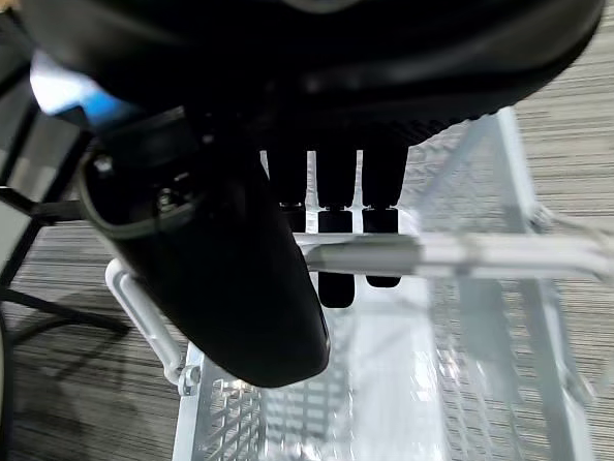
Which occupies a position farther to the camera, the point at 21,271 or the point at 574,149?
the point at 21,271

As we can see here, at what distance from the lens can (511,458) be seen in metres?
0.245

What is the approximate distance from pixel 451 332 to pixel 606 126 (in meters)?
0.766

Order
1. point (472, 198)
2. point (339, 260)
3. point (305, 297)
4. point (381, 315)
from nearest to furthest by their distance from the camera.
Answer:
point (305, 297), point (339, 260), point (472, 198), point (381, 315)

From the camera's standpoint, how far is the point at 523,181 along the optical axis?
227 millimetres

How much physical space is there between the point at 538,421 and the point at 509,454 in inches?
2.14

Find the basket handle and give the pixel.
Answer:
[467,254]

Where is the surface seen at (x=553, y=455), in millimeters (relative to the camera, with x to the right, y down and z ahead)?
(156, 142, 187)

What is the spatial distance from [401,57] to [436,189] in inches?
14.05

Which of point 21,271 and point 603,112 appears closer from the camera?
point 603,112

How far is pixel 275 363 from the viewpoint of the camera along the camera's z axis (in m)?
0.070

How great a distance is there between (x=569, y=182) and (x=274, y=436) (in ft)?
2.662

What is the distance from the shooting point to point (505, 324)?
27.5cm

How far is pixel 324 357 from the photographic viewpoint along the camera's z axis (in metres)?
0.080

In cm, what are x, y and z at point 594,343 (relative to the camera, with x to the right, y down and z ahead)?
(52.5, 20.6, 55.1)

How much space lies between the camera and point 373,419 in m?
0.369

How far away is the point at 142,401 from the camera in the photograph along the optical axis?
72.8 cm

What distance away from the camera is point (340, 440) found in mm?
360
